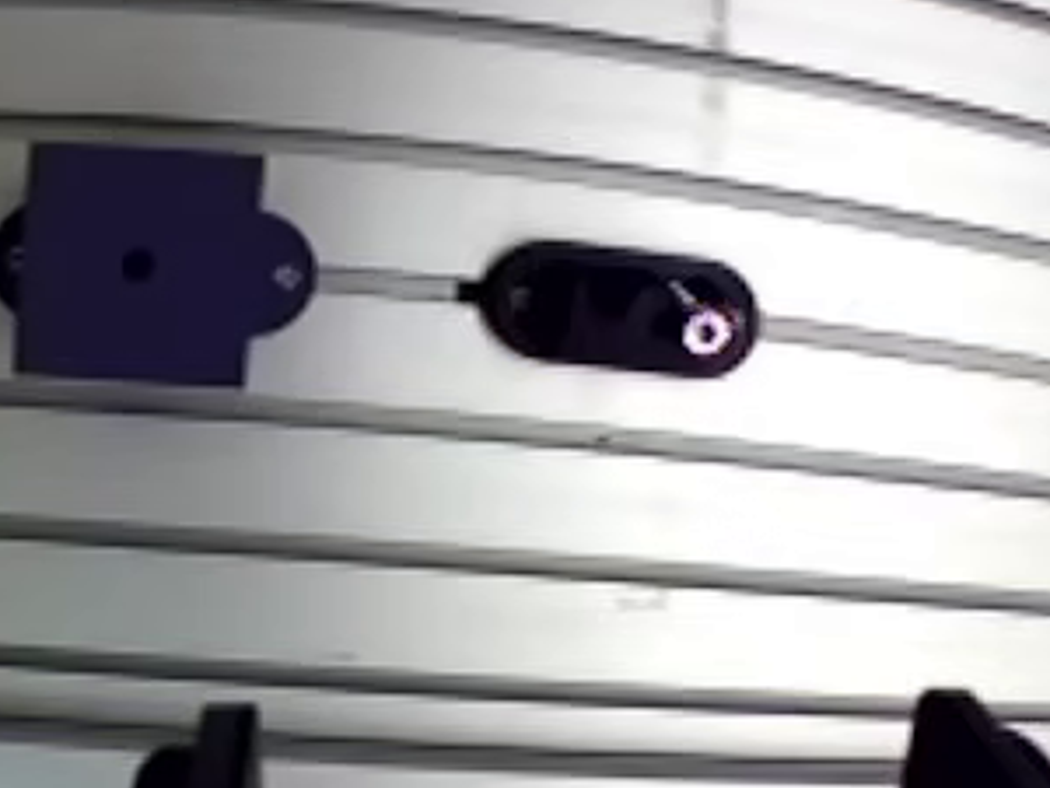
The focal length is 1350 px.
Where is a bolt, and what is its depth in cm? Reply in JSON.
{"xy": [712, 330], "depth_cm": 44.9}
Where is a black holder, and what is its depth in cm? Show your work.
Position in the image: (575, 302)
Endpoints: (460, 289), (762, 325)
Span in the image = √((762 - 460)² + (325 - 289)²) = 304 px
Physical span ≈ 11.5 cm
Depth = focal length × physical span / span in the image = 1350 × 11.5 / 304 = 51.1 cm
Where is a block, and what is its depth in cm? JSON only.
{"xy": [218, 302], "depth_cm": 41.3}
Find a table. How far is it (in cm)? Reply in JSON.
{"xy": [383, 625], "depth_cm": 51.2}
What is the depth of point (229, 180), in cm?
40.6
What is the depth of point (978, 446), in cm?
51.4
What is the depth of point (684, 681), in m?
0.53
